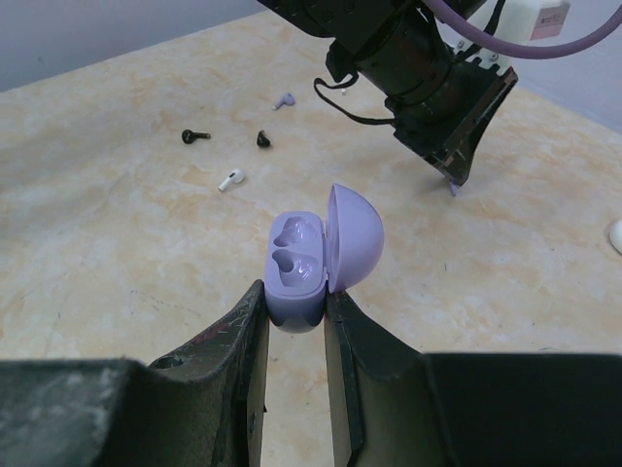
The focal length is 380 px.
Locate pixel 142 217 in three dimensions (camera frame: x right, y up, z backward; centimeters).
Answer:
(-17.0, 1.9, -38.4)

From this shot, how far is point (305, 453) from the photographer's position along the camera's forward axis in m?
0.253

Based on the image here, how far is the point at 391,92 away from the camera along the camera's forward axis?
294 mm

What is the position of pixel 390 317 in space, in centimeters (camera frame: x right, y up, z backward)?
(6.6, -6.7, -31.6)

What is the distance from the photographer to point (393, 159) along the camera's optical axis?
0.443 m

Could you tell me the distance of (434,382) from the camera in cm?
3.6

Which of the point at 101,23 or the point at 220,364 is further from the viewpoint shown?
the point at 101,23

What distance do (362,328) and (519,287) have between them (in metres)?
0.297

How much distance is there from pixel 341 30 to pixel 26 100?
499 millimetres

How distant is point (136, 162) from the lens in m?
0.434

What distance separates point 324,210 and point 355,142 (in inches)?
4.68

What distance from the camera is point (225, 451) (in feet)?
0.217

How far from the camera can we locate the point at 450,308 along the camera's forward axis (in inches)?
12.68

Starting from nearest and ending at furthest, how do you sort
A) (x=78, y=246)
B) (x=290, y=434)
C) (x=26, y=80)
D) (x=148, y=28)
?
(x=290, y=434) < (x=78, y=246) < (x=26, y=80) < (x=148, y=28)

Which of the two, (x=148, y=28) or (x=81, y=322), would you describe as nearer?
(x=81, y=322)

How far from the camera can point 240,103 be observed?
0.512m

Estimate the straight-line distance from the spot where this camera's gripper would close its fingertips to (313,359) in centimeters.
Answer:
16.3

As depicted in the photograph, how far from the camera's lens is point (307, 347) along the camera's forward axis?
0.300 meters

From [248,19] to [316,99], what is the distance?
0.948ft

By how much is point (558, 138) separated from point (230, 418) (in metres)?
0.543

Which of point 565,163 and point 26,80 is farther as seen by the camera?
point 26,80

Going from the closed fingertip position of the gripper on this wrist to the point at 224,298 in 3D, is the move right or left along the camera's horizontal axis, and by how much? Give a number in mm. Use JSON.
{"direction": "left", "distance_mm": 70}

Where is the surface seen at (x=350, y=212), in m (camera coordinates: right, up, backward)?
(0.013, 0.008, -0.124)

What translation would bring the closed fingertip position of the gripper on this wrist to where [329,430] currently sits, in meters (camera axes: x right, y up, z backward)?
(0.017, -0.114, -0.113)

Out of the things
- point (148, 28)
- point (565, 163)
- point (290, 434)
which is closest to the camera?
point (290, 434)

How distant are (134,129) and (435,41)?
1.219 feet

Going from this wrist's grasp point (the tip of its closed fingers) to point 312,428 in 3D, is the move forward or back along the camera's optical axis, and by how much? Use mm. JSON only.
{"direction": "forward", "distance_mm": 114}
